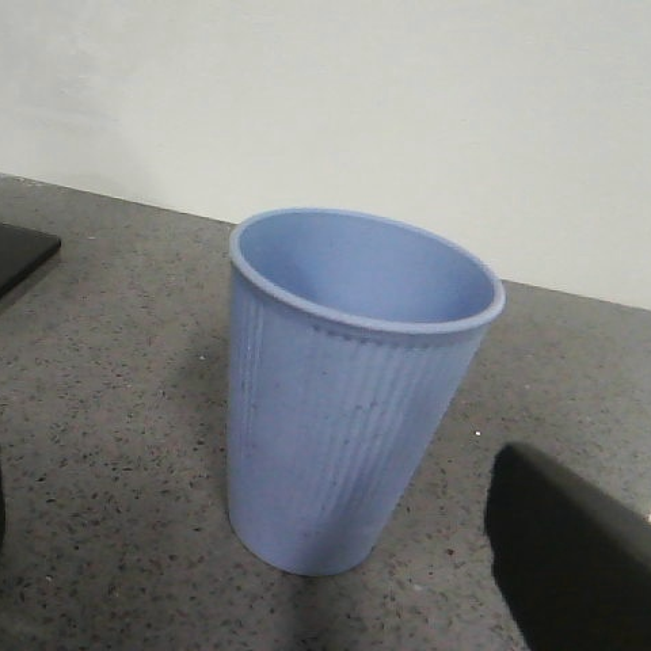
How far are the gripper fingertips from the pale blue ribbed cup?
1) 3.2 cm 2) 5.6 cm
2)
